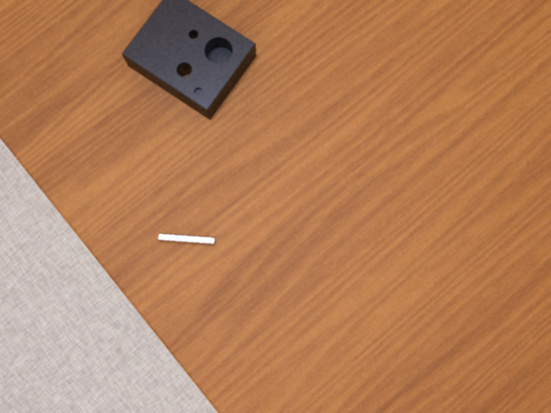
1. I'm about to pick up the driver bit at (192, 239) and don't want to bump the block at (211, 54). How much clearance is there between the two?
About 93 mm.
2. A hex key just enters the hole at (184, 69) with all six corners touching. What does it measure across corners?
About 12 mm.
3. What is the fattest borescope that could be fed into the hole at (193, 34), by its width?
About 8 mm.
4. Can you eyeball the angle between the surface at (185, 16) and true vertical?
About 90°.
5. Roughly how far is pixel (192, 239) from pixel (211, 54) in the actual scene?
About 149 mm.
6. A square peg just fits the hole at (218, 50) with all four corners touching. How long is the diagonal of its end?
About 22 mm.
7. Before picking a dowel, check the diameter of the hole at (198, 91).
About 6 mm.
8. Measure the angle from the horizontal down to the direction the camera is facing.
About 80°.
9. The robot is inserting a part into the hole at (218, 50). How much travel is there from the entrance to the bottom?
About 20 mm.
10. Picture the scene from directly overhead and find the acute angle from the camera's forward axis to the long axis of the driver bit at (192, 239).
About 86°.
